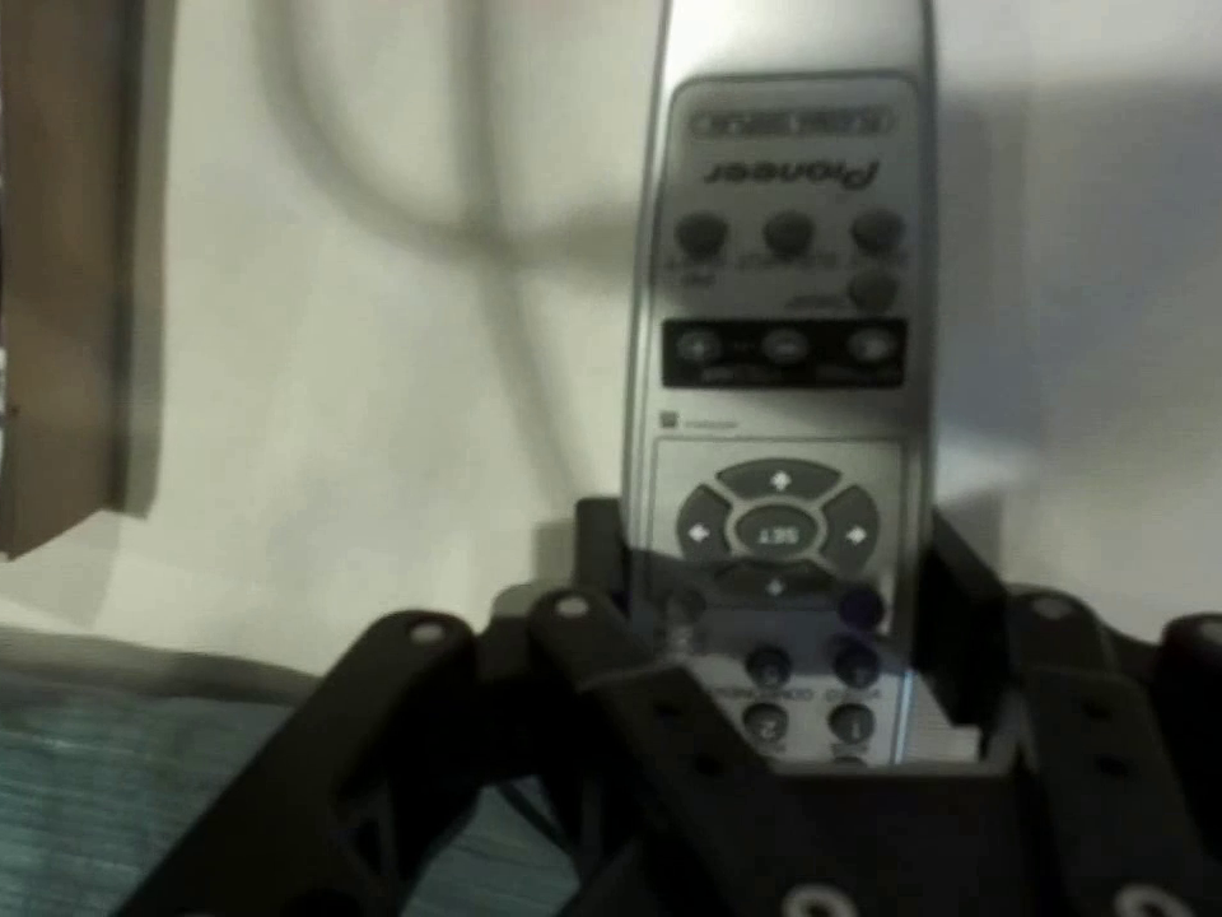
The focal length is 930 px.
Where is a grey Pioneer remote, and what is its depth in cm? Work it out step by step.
Location: (778, 475)
Edges: (630, 378), (930, 384)
Size in pixels = sqrt((930 - 630)^2 + (384 - 378)^2) = 300 px
Real size ≈ 4.3 cm
Distance = focal length * real size / size in pixels = 930 * 4.3 / 300 = 13.3 cm
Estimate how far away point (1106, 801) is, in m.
0.082
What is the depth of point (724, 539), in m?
0.140
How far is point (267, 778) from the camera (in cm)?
9.2
